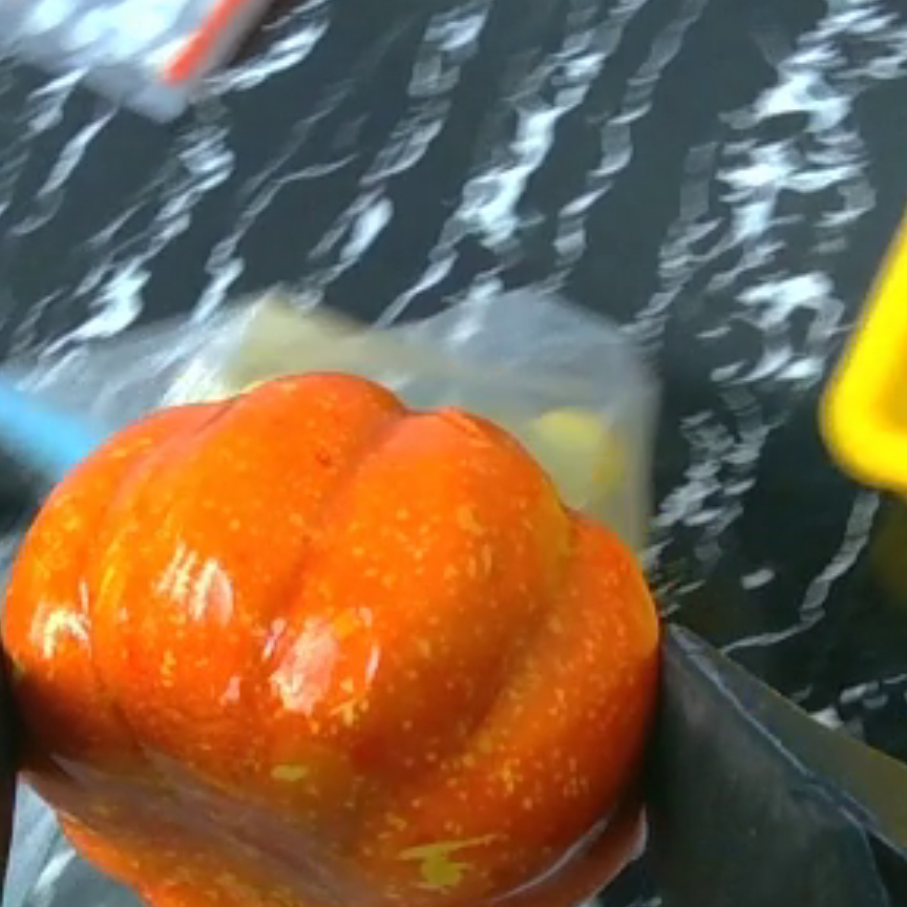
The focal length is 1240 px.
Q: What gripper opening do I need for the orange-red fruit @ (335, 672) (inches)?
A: 2.9
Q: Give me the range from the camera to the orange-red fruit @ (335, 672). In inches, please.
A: 4.4
